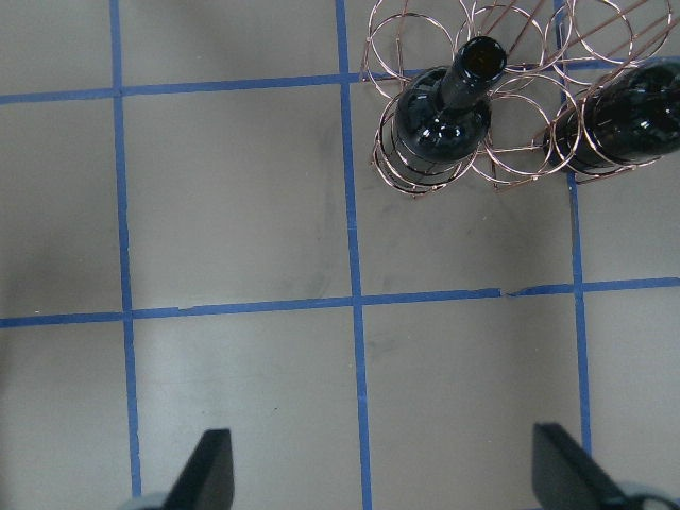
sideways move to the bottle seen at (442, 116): 5.7 cm to the right.
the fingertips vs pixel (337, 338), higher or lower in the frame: Lower.
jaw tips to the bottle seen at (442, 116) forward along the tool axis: 19.6 cm.
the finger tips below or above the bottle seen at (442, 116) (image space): Below.
